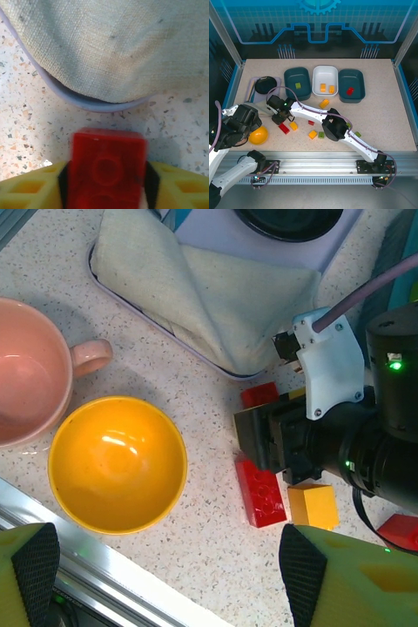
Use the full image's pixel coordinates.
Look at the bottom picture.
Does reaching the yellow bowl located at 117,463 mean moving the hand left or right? left
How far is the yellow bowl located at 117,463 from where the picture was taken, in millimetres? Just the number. 316
